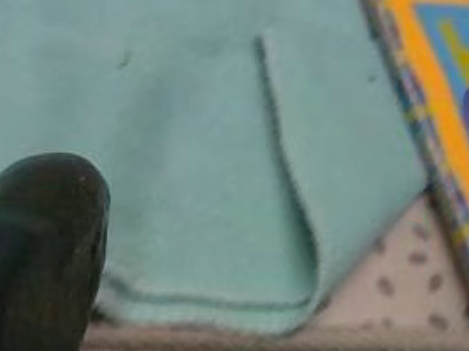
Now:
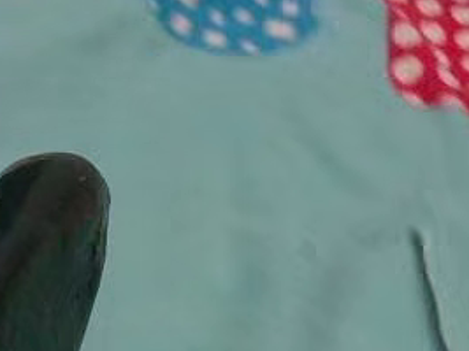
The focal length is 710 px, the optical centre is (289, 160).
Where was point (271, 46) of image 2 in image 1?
out of view
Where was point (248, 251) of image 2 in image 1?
[53, 67]
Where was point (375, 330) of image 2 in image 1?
[204, 149]
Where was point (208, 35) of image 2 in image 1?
out of view
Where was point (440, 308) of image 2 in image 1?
[282, 121]
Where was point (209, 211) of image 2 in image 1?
[5, 21]
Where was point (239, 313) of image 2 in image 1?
[39, 138]
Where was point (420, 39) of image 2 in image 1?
out of view
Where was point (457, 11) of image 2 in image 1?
out of view
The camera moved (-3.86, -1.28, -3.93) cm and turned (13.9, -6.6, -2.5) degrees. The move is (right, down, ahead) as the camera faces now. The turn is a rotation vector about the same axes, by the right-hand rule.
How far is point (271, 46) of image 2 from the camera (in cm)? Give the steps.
In image 1: out of view, so can't triangulate
Estimated depth ≈ 42.6 cm
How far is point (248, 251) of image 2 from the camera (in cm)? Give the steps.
In image 1: (53, 67)
Lens distortion: small
Corrected for the turn = (53, 67) rotated by (-13.9, 6.6, 2.5) degrees = (142, 232)
Parallax in x = 142 - 248 = -106 px
Pixels from centre = 142 - 289 = -147 px
Depth = (focal length × move right - pixels from centre × move ahead) / parallax = (710 × (-3.86) - (-147) × (-3.93)) / (-106) = (-2740.6 - 577.71) / (-106) = -3318.31 / (-106) = 31.3 cm
